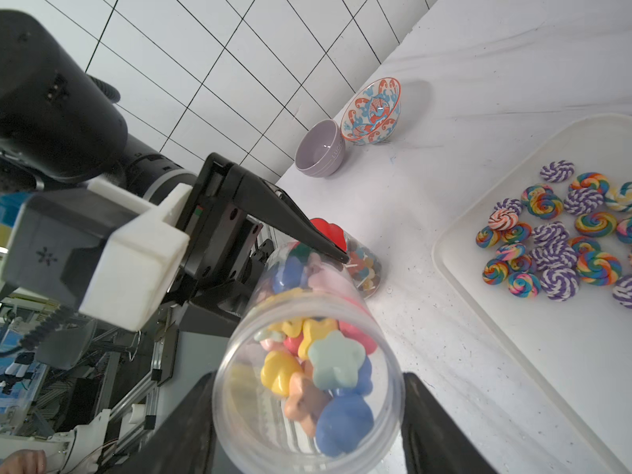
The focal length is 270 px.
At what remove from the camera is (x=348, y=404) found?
8.7 cm

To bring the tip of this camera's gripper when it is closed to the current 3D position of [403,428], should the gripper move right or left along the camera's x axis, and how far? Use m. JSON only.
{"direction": "right", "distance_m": 0.031}

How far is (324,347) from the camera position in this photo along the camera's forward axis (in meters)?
0.09

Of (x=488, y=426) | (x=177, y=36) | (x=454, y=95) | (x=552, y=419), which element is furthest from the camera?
(x=177, y=36)

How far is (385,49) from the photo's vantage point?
2.075 ft

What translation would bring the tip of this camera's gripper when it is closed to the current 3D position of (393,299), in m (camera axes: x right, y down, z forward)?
(0.107, 0.029, 0.271)

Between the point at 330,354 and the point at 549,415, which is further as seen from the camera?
the point at 549,415

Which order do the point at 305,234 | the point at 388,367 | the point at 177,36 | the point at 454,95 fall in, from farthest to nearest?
the point at 177,36, the point at 454,95, the point at 305,234, the point at 388,367

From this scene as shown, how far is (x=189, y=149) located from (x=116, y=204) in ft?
2.00

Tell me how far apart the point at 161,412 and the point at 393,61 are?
94.8cm

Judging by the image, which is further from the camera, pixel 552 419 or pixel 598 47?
pixel 598 47

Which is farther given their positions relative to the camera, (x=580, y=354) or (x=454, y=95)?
(x=454, y=95)

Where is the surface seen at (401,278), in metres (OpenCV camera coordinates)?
(0.117, 0.053, 0.370)

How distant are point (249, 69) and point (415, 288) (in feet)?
1.76

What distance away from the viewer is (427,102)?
0.46 metres

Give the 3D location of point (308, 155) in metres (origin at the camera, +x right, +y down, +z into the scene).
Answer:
(-0.017, -0.164, 0.575)

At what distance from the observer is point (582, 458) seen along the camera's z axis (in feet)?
0.69

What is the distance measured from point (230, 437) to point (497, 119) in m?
0.44

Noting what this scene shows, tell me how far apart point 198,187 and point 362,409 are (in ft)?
0.44

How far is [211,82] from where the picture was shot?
56.6 centimetres

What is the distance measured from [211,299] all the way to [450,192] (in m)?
0.34

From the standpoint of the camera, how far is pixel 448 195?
1.219 feet

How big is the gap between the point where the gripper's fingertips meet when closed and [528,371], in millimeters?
253

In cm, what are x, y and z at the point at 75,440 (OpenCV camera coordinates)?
(-68.9, 54.3, 73.7)

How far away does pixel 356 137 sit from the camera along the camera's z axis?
0.51 meters

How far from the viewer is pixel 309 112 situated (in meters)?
0.67

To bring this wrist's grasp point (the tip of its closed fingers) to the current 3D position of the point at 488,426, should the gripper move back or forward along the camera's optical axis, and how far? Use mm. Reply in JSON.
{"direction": "forward", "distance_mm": 158}
